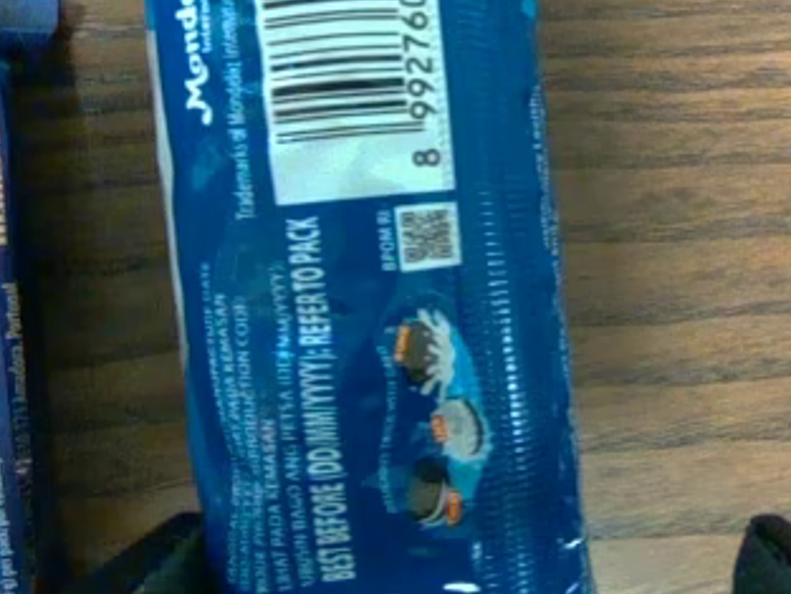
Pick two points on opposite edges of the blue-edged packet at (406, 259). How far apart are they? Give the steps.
True size ≈ 3.7 cm
Edges: (177, 282), (557, 245)
Size in pixels = √((557 − 177)² + (282 − 245)²) = 382 px
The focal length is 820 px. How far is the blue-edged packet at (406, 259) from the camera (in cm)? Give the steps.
Depth = focal length × true size ÷ size in pixels = 820 × 3.7 ÷ 382 = 7.9 cm
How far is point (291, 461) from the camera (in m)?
0.076
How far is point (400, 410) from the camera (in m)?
0.077
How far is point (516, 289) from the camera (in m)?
0.081
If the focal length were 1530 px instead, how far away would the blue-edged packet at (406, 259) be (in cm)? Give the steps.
Depth = focal length × true size ÷ size in pixels = 1530 × 3.7 ÷ 382 = 14.8 cm
